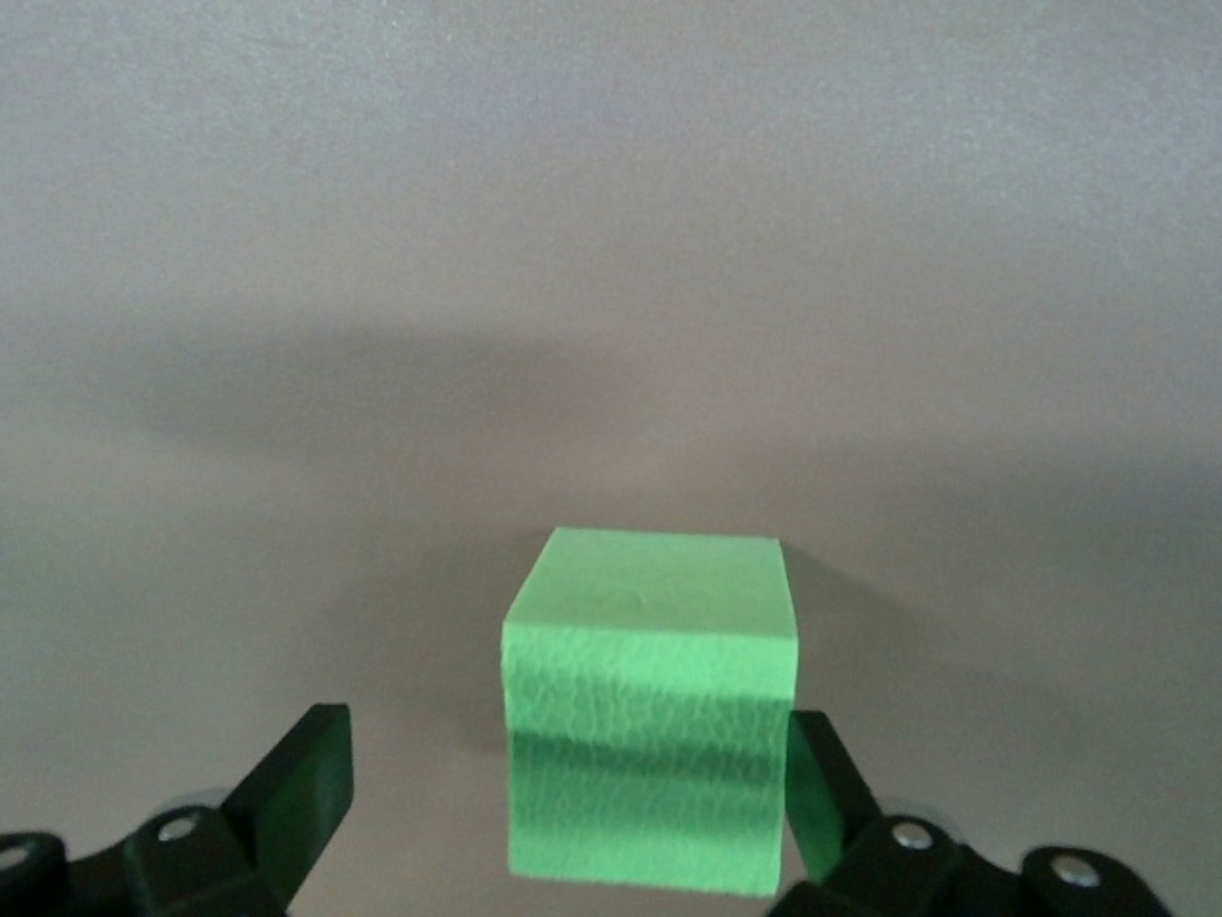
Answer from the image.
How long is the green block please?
79 millimetres
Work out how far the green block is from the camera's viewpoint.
138 millimetres
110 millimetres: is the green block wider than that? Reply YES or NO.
NO
